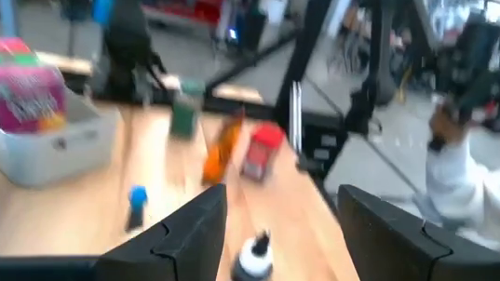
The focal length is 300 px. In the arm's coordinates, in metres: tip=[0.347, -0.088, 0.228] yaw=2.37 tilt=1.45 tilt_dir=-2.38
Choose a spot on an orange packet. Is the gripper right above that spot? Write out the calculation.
Orange packet: at (223, 145)
Going straight down, the gripper lands: below the picture
Offset right in the picture ≈ -0.019 m
Offset up in the picture ≈ 0.309 m
Picture right, in the arm's axes = (cos(yaw), sin(yaw)) = (cos(2.37), sin(2.37)) = (-0.717, 0.697)
Picture up, in the arm's axes = (-sin(yaw), cos(yaw)) = (-0.697, -0.717)
Move = offset right × picture right + offset up × picture up = -0.019 × (-0.717, 0.697) + 0.309 × (-0.697, -0.717) = (-0.202, -0.235) m
Goal = tip + move = (0.347, -0.088) + (-0.202, -0.235) = (0.145, -0.323) m
Length of the move = √((-0.202)² + (-0.235)²) = 0.310 m
Lined up (within 0.02 m)? 0.310 ≥ 0.02, so no
